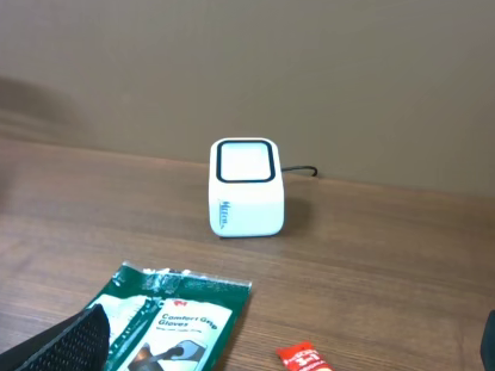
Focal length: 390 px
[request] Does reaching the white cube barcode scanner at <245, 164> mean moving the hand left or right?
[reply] left
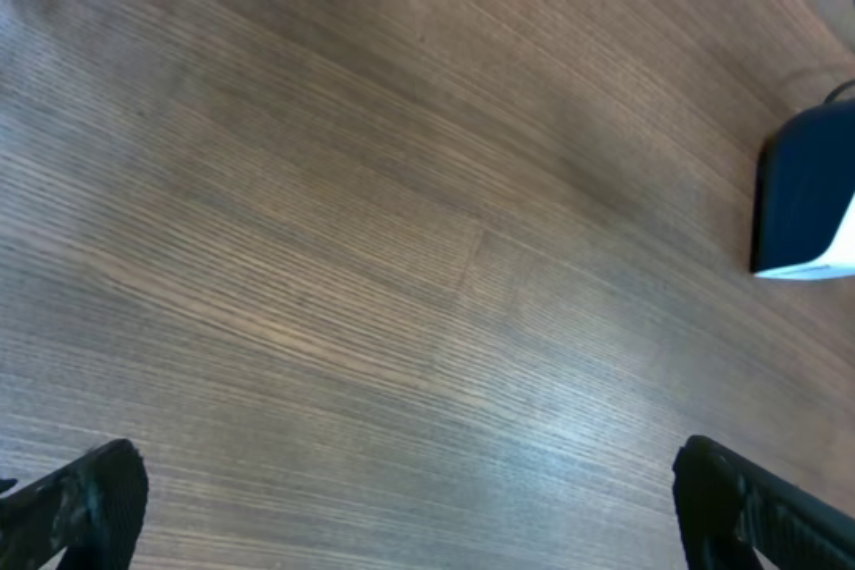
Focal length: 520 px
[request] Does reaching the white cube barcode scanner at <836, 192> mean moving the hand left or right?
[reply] right
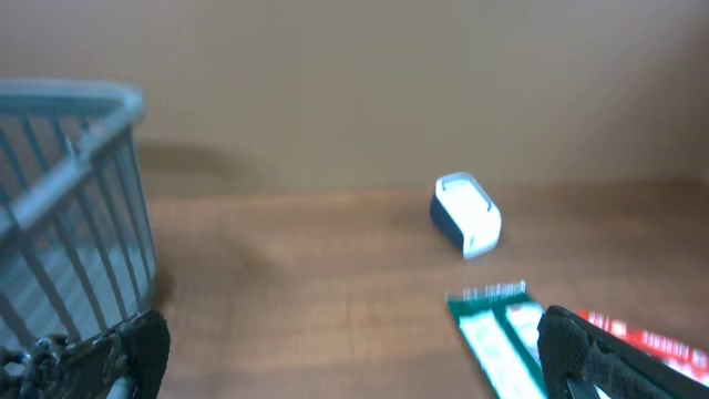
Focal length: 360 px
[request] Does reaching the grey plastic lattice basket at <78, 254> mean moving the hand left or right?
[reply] left
